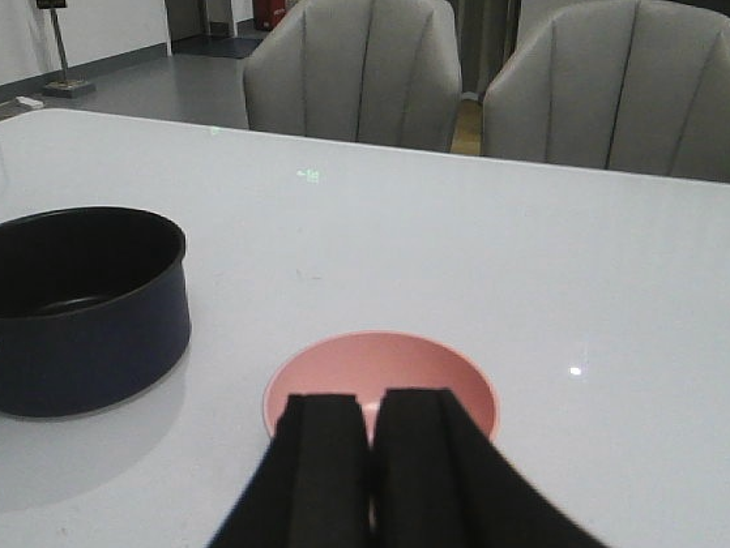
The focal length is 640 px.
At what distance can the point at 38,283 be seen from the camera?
53.0 cm

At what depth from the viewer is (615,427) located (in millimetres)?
436

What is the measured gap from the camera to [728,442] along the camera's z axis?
42.6 centimetres

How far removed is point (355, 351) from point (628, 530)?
0.619ft

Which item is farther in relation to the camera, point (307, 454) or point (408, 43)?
point (408, 43)

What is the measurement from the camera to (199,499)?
1.243 ft

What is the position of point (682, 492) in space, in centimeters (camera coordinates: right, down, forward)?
(18.8, 12.9, 38.9)

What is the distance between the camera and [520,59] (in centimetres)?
119.5

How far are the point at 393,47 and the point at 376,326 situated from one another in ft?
3.14

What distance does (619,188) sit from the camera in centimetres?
80.3

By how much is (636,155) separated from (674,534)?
0.99m

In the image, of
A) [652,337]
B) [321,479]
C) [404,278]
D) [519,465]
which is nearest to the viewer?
[321,479]

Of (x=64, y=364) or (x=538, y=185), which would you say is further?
(x=538, y=185)

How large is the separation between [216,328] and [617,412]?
1.024ft

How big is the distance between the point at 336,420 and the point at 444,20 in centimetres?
131.8

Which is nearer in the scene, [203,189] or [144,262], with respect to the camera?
[144,262]

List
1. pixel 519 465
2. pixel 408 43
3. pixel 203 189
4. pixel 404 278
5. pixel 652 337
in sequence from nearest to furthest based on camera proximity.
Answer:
pixel 519 465, pixel 652 337, pixel 404 278, pixel 203 189, pixel 408 43

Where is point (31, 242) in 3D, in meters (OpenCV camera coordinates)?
(-0.267, -0.026, 0.515)

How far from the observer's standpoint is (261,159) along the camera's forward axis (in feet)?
2.93

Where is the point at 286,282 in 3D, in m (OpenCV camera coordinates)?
(-0.073, 0.008, 0.598)

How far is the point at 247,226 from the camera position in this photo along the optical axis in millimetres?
705

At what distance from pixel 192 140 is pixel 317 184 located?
0.26m

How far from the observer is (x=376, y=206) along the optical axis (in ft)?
2.47
